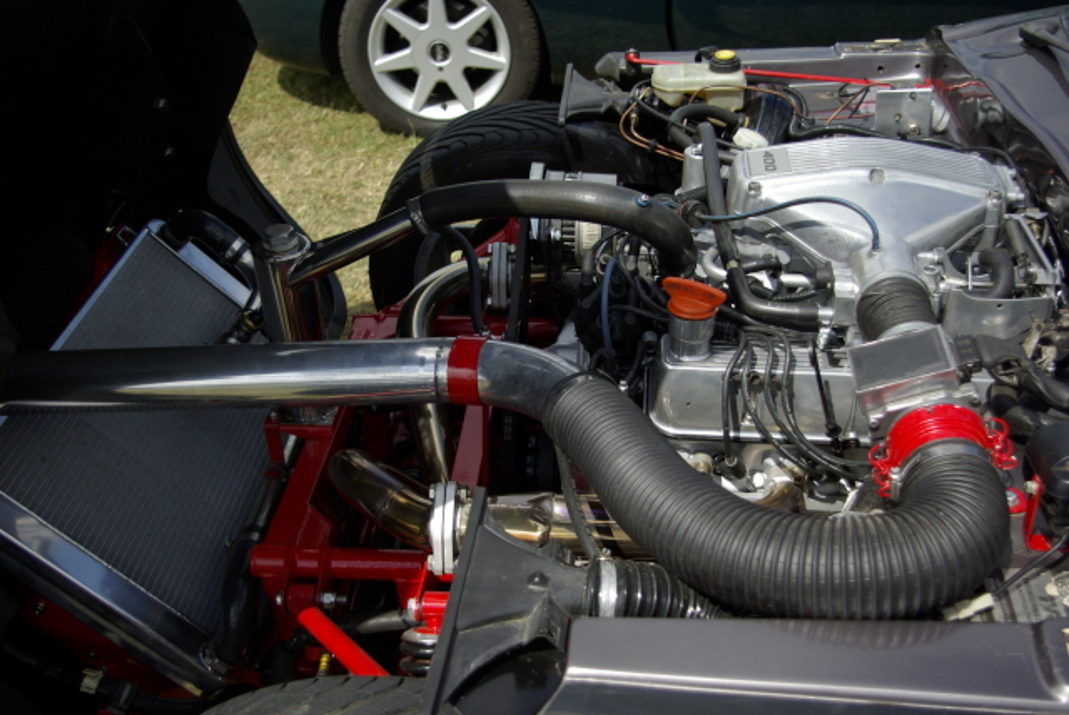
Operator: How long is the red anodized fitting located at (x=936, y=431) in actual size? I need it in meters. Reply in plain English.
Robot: The longest measurement of the red anodized fitting located at (x=936, y=431) is around 0.14 meters.
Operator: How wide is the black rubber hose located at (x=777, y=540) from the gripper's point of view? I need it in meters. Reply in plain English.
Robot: The black rubber hose located at (x=777, y=540) is roughly 0.09 meters across.
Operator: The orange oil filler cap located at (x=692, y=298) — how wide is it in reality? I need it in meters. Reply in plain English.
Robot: A gripper closing on the orange oil filler cap located at (x=692, y=298) needs an opening of about 0.06 meters.
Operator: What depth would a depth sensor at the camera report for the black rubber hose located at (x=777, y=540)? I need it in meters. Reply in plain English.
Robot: The camera sees the black rubber hose located at (x=777, y=540) at a depth of 1.14 meters.
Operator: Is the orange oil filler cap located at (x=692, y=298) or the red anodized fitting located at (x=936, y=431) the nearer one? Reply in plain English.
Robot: In the comparison between the orange oil filler cap located at (x=692, y=298) and the red anodized fitting located at (x=936, y=431), the closer to the camera is the red anodized fitting.
